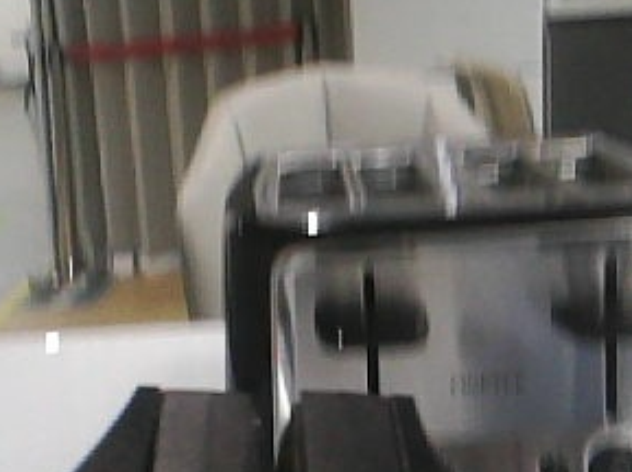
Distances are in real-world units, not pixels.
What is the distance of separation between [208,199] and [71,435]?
759 millimetres

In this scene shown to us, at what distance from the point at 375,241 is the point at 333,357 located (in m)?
0.06

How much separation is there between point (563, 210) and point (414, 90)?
110.2cm

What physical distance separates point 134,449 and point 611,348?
45.1 cm

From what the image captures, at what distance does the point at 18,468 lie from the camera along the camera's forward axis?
67.6 centimetres

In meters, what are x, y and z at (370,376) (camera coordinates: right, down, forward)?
(0.027, 0.069, 0.525)

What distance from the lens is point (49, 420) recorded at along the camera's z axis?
0.76m

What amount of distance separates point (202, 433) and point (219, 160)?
1.41 metres

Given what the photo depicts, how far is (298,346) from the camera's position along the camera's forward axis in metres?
0.52

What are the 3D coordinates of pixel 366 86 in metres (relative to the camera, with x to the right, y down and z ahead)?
(0.075, -0.224, 1.603)

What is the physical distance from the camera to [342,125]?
1.60 metres

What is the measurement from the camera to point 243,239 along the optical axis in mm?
519

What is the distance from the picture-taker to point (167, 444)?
10.3cm

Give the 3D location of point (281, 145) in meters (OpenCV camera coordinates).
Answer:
(-0.051, -0.133, 1.568)

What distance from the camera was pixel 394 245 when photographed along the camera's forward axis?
51.0 centimetres

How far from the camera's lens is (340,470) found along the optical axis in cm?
10.0

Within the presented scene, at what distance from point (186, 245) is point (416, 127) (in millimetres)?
390

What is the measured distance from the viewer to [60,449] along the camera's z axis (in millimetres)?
703
